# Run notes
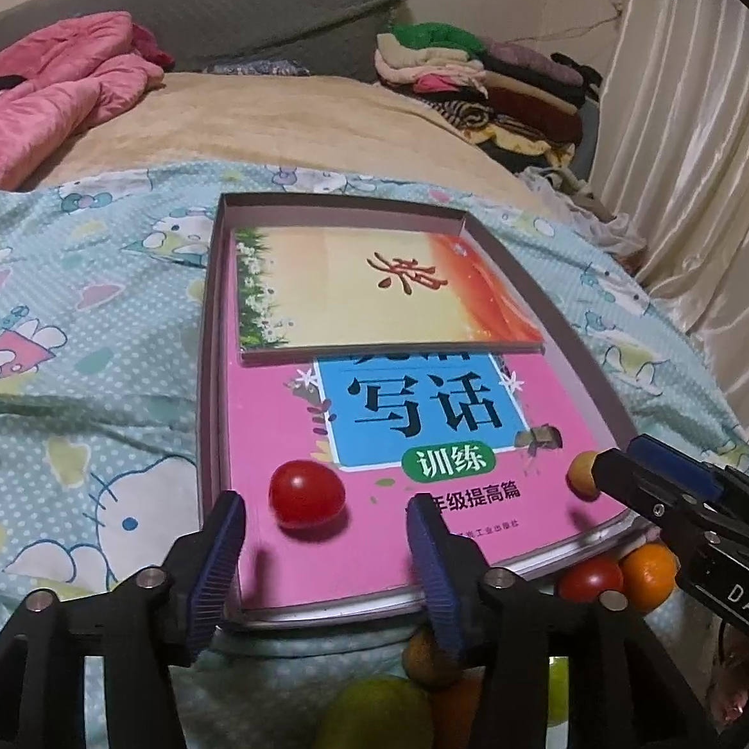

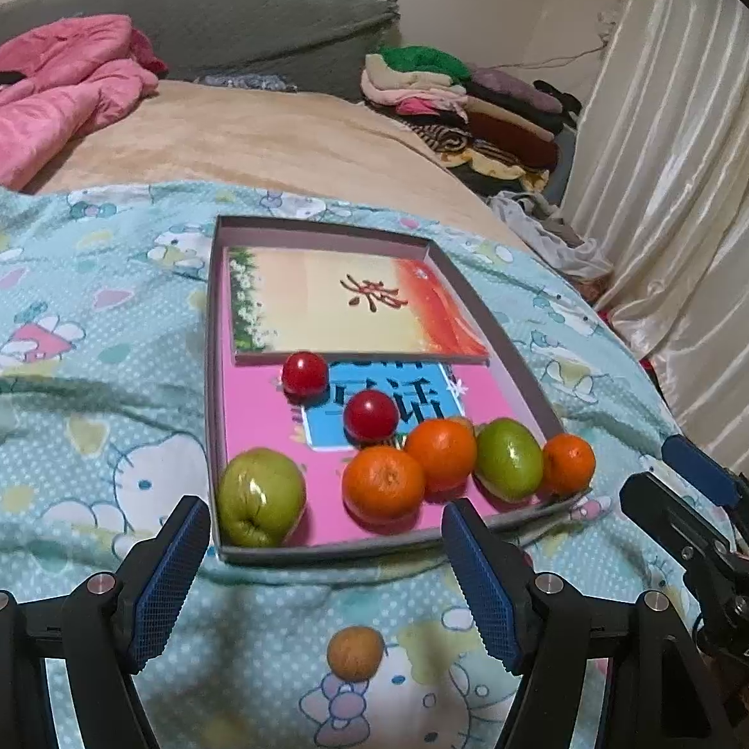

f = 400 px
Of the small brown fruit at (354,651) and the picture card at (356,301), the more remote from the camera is the picture card.
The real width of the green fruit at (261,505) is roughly 38 millimeters.
